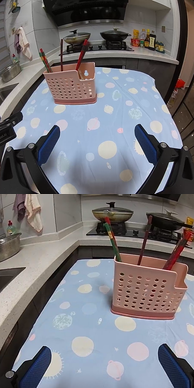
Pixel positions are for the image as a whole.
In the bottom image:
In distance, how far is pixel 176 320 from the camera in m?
0.313

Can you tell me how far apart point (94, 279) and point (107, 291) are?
0.081 meters

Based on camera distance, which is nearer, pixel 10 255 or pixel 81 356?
pixel 81 356

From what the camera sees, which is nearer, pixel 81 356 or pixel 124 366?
pixel 124 366

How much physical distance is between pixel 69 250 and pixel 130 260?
42.2 centimetres

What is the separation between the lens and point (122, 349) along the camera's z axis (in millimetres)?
255

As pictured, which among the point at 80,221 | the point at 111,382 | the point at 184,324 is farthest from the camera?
the point at 80,221

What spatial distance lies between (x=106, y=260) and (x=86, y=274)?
5.02 inches

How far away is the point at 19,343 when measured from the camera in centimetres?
29.1

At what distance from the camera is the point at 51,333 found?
11.54 inches

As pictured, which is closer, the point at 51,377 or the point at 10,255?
the point at 51,377

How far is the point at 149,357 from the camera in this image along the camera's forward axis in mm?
234

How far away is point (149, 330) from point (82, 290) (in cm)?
24.0

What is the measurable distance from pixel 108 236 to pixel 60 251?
365 millimetres

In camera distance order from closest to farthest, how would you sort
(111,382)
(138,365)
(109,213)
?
(111,382), (138,365), (109,213)

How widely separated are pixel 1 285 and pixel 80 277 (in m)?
0.382

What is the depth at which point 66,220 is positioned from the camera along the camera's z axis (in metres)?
0.856

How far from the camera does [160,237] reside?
0.834 m

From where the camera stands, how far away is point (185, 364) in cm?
6.4

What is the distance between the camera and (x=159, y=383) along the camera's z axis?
0.605 feet

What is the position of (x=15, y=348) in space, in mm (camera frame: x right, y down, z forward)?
(-216, 140, 270)

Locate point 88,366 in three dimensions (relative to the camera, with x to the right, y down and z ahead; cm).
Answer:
(-1.9, 14.7, 22.8)

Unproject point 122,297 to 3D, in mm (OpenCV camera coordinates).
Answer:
(61, 16, 309)
